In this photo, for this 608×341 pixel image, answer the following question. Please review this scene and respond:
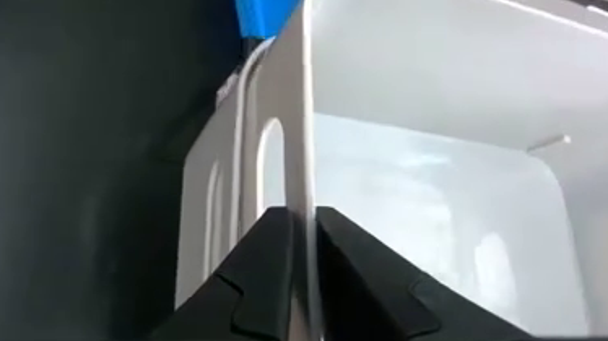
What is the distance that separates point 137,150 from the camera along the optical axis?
36.3 cm

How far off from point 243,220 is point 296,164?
0.114 feet

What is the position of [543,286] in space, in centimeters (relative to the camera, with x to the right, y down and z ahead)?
(10.3, 5.0, 24.0)

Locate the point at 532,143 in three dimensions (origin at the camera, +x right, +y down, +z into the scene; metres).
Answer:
(0.103, -0.012, 0.248)

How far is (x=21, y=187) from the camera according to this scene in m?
0.322

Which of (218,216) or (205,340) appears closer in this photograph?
(205,340)

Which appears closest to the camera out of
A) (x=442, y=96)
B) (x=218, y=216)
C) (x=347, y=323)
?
(x=347, y=323)

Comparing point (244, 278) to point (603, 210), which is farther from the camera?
point (603, 210)

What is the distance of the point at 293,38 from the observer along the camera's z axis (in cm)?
12.8

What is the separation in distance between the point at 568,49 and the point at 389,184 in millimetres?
79

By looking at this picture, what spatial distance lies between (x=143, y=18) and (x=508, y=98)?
27.8cm

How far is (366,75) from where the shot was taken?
189 millimetres

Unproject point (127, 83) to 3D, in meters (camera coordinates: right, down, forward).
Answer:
(-0.126, -0.062, 0.369)

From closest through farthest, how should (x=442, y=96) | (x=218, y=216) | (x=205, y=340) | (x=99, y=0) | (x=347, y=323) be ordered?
(x=205, y=340)
(x=347, y=323)
(x=218, y=216)
(x=442, y=96)
(x=99, y=0)

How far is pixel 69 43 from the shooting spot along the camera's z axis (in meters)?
0.355

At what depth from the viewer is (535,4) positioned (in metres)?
2.066

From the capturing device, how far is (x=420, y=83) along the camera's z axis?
196mm

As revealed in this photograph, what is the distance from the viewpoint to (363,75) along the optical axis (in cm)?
18.8

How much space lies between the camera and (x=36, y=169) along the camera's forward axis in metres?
0.328

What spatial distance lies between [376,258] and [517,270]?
0.575ft

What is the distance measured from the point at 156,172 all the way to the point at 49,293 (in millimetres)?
103

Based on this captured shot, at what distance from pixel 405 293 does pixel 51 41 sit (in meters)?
0.351

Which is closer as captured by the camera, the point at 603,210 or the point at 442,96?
the point at 442,96
